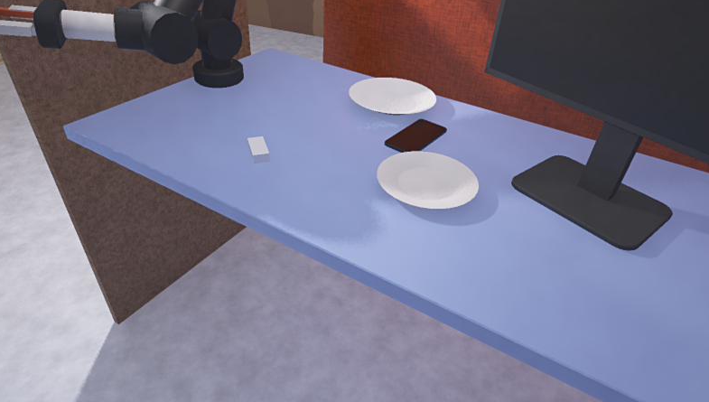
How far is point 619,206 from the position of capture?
2.367 feet

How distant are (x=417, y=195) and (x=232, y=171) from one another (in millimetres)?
315

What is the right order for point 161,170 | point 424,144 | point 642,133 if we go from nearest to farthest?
point 642,133
point 161,170
point 424,144

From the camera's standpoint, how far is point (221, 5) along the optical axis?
37.69 inches

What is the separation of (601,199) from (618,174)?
0.170ft

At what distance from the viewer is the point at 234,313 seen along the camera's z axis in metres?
1.317

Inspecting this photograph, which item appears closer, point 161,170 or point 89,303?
point 161,170

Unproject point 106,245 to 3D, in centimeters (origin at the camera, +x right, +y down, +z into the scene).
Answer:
(-62.5, 11.2, 113.7)

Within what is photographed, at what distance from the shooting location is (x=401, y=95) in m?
1.044

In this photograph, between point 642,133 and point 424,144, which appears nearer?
point 642,133

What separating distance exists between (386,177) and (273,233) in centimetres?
21.2

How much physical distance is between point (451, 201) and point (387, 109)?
349mm

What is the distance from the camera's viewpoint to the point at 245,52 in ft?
4.301

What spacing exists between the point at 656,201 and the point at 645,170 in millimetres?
126

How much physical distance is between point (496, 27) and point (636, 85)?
0.826ft

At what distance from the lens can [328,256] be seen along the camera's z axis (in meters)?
0.621

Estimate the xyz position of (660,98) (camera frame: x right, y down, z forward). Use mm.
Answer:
(425, -143, 610)

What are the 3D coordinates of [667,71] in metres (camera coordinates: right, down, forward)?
(0.423, -0.174, 0.592)

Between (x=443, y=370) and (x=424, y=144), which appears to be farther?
(x=443, y=370)

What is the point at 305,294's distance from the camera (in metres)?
1.387

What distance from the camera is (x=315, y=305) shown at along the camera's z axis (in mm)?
1355

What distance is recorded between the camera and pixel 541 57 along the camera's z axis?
28.55 inches

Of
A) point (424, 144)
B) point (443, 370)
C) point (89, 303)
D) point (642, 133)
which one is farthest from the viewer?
point (89, 303)
